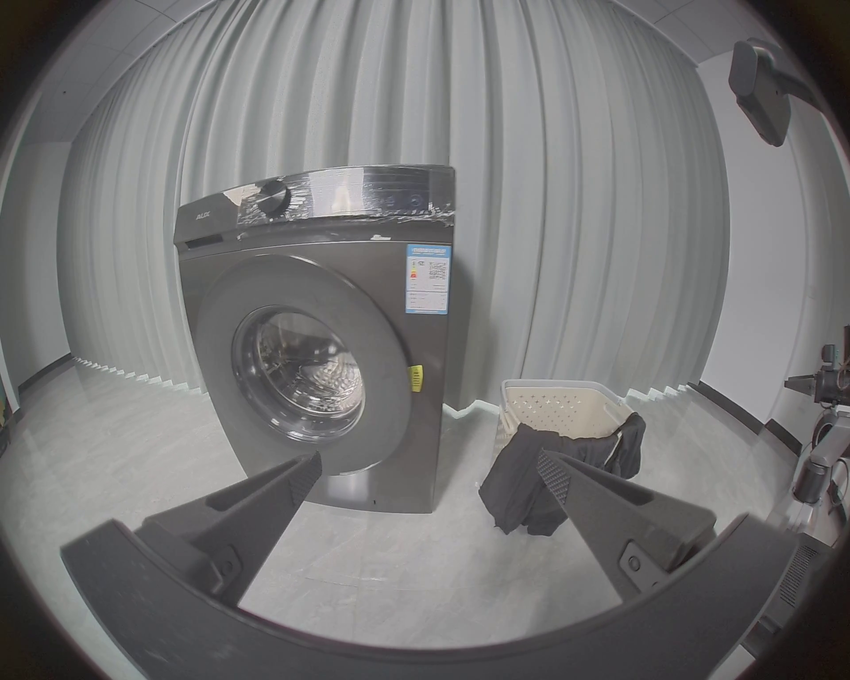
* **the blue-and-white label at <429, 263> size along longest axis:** 0.11 m.
